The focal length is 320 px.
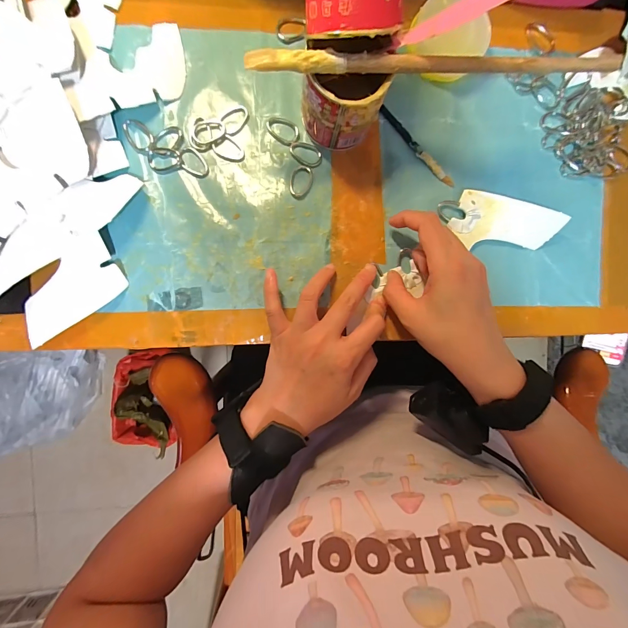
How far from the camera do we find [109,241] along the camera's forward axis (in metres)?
0.28

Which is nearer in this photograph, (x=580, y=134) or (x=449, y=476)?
(x=449, y=476)

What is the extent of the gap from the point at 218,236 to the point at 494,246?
26.4 centimetres

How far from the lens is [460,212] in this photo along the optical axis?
300mm

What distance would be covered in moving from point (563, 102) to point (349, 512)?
415 millimetres

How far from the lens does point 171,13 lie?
26.8 centimetres

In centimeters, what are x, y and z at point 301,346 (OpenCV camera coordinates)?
(-1.0, 2.7, 26.0)

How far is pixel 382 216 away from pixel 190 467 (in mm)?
280

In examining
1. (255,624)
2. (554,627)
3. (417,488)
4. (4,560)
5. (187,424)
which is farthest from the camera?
(4,560)

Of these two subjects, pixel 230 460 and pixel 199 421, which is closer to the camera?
pixel 230 460

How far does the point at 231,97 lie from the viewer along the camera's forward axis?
11.00 inches

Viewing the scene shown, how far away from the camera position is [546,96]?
0.31m

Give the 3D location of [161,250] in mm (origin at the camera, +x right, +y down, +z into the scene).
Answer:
(-135, -56, 284)

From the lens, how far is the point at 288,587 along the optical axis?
0.571 ft

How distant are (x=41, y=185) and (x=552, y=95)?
0.46 metres

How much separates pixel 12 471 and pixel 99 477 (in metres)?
0.23

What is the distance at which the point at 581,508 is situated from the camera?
0.713 feet

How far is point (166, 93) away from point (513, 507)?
0.40 metres

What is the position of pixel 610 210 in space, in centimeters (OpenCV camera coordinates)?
(30.2, -10.6, 31.5)

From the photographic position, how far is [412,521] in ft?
0.63

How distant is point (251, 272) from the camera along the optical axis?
29.0cm

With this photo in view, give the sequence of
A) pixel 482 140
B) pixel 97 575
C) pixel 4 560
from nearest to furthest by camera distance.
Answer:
1. pixel 97 575
2. pixel 482 140
3. pixel 4 560
